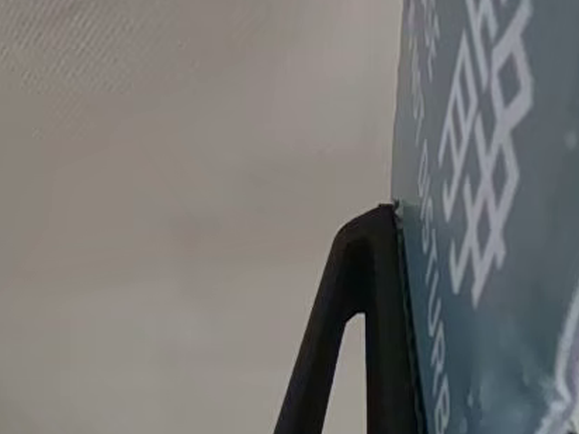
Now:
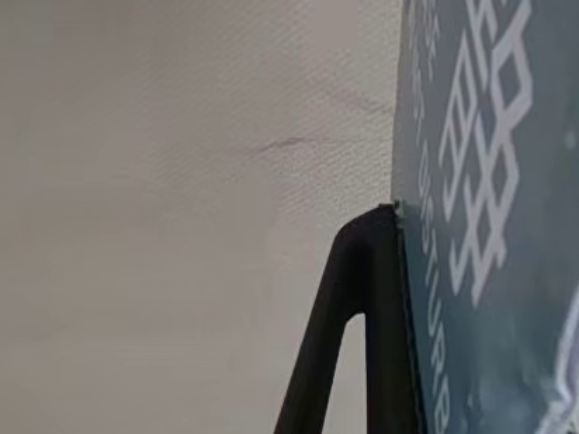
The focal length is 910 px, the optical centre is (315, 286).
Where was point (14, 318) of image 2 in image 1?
out of view
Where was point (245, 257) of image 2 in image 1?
[93, 148]
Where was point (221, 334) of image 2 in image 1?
[105, 234]
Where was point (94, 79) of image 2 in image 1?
out of view
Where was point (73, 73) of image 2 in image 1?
out of view
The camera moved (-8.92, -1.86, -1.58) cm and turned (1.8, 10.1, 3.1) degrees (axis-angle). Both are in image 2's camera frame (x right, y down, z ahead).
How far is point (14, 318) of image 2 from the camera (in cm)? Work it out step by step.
Same point in image 1: out of view, so can't triangulate
Estimated depth: about 33.8 cm
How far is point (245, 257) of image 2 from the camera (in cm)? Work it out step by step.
Same point in image 1: (93, 148)
Lens distortion: small
Corrected for the turn = (93, 148) rotated by (-1.8, -10.1, -3.1) degrees = (-92, 187)
Disparity in x = -92 - 245 = -337 px
Pixels from centre = -92 - 315 = -407 px
Depth = (focal length * move right - pixels from centre * move ahead) / disparity = (910 * (-8.92) - (-407) * (-1.58)) / (-337) = (-8117.2 - 643.06) / (-337) = -8760.26 / (-337) = 26.0 cm
